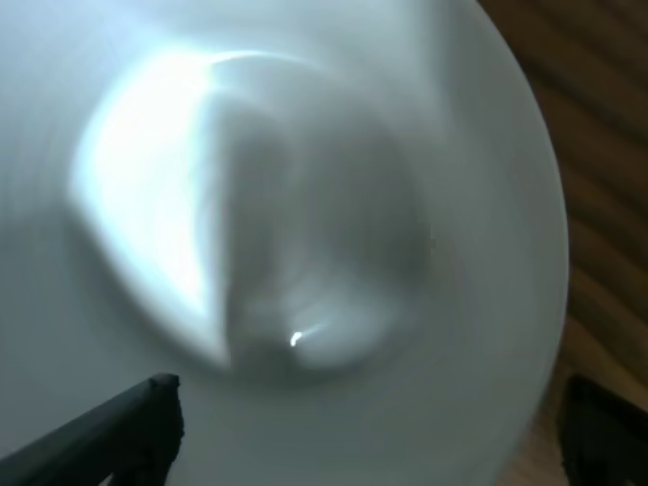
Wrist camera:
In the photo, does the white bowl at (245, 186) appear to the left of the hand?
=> Yes.
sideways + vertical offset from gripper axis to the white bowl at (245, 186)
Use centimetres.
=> 2.9 left and 3.6 up
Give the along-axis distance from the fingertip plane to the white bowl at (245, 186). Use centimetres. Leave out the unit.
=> 3.5
